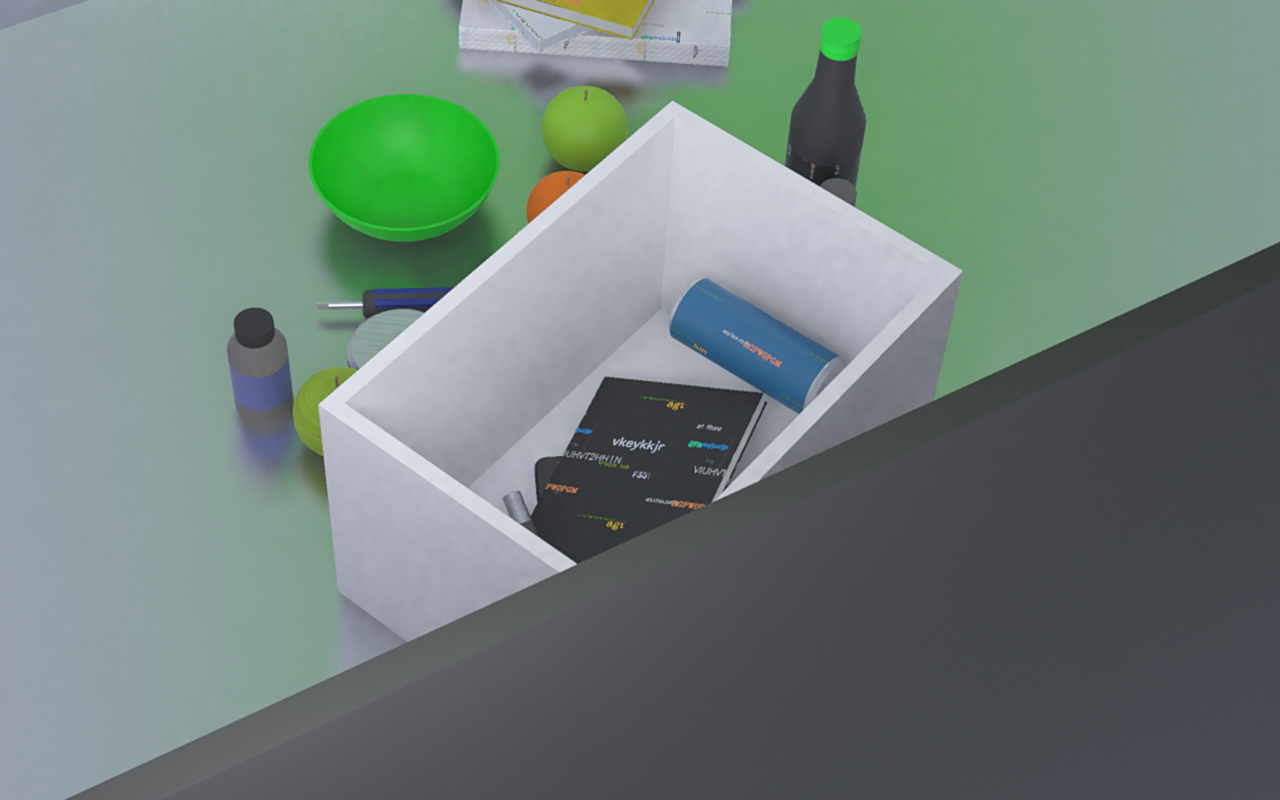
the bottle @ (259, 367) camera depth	5.7 feet
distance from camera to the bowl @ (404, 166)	6.5 feet
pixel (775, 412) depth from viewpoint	6.0 feet
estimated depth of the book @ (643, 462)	5.7 feet
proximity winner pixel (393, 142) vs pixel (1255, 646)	pixel (1255, 646)
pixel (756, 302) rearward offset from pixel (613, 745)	2.0 feet
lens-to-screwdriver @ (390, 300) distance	6.1 feet
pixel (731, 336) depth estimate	5.7 feet
